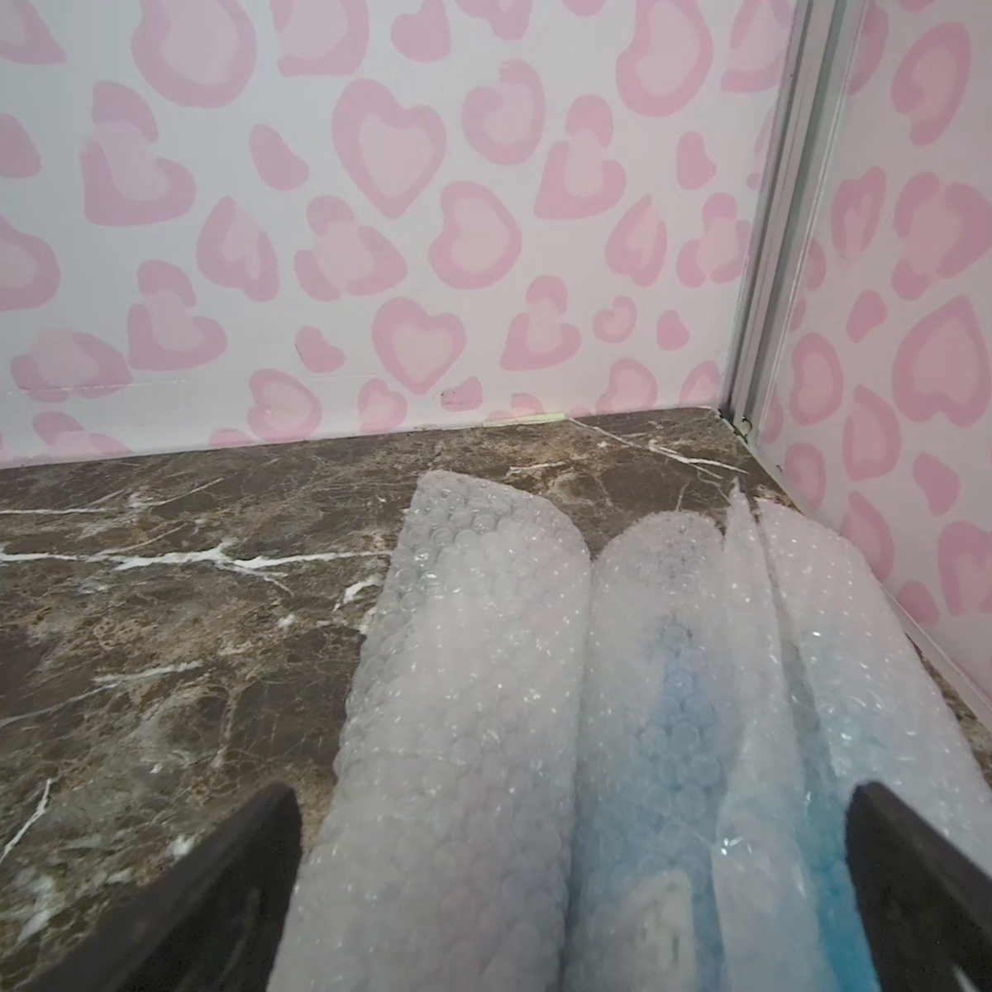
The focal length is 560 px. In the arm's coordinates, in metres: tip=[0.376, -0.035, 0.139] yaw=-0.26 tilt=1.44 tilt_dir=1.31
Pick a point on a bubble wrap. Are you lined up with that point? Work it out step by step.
Bubble wrap: at (468, 689)
Going straight down, the gripper lands: below the image
Error right in the image ≈ -0.034 m
Error up in the image ≈ 0.066 m
Image right, in the arm's axes = (cos(yaw), sin(yaw)) = (cos(-0.26), sin(-0.26)) = (0.966, -0.257)
Image up, in the arm's axes = (-sin(yaw), cos(yaw)) = (0.257, 0.966)
Move = error right * image right + error up * image up = -0.034 * (0.966, -0.257) + 0.066 * (0.257, 0.966) = (-0.016, 0.072) m
New position = tip + move = (0.376, -0.035) + (-0.016, 0.072) = (0.360, 0.037) m
Distance to move = sqrt((-0.016)^2 + 0.072^2) = 0.074 m
Lined up (within 0.02 m)? 0.074 >= 0.02, so no
